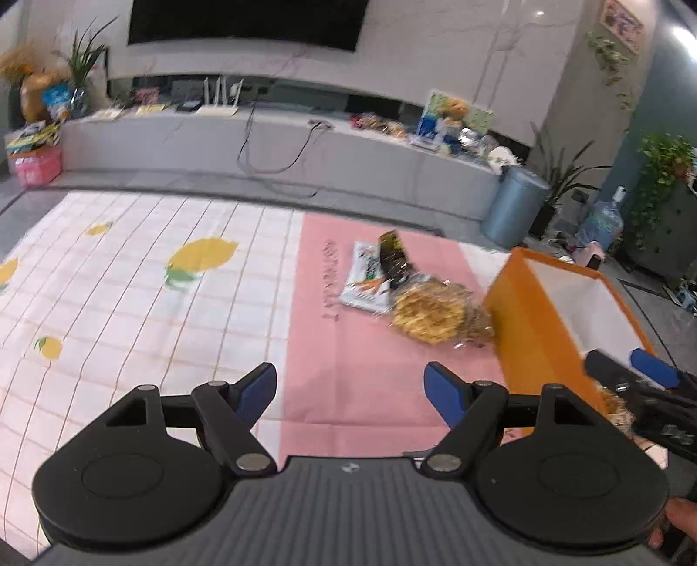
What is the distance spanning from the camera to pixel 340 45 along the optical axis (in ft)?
3.979

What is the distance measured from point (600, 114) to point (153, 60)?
108.55 inches

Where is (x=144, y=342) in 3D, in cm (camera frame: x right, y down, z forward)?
(-22.2, 5.7, 29.6)

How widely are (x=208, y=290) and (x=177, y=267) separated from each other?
65 mm

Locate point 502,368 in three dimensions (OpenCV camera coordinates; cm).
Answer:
(19.8, 10.3, 38.8)

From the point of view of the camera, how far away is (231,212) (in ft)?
1.673

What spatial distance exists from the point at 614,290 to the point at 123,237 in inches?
30.86

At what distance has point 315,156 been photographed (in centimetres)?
143.9

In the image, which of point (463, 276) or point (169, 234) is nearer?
point (169, 234)

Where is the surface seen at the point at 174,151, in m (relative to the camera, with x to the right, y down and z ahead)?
(-0.881, -0.685, 1.337)

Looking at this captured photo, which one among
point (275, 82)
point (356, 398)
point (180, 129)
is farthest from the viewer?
point (275, 82)

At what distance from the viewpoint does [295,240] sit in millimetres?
488

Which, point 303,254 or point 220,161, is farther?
point 220,161

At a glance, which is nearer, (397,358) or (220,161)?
(397,358)

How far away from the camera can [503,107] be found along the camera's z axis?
1.511 metres

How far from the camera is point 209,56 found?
124.6 cm

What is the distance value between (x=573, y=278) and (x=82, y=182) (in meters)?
2.027

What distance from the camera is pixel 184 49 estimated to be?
1186 millimetres

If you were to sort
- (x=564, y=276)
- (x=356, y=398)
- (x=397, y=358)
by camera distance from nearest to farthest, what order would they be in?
(x=356, y=398), (x=397, y=358), (x=564, y=276)

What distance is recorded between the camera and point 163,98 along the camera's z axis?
1365 millimetres

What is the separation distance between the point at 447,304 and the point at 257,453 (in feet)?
1.154

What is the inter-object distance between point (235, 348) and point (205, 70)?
169.4 centimetres

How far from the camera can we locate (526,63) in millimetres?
1304
